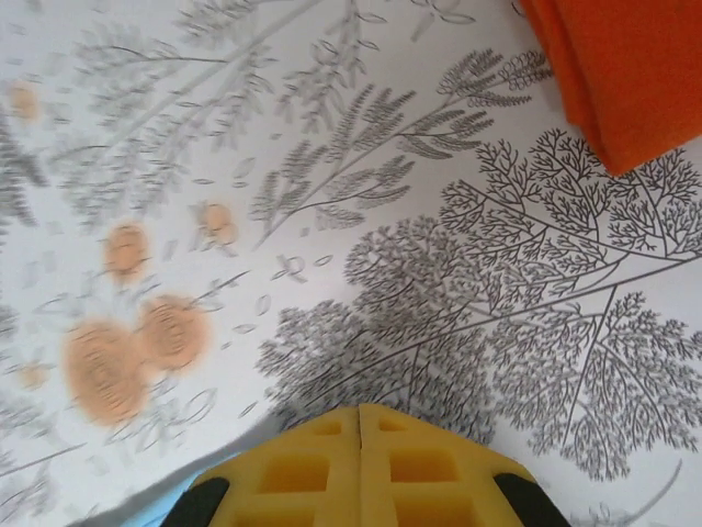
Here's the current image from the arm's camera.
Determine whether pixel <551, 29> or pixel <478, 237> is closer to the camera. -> pixel <551, 29>
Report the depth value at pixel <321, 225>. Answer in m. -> around 0.149 m
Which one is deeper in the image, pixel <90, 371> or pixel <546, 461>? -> pixel <90, 371>
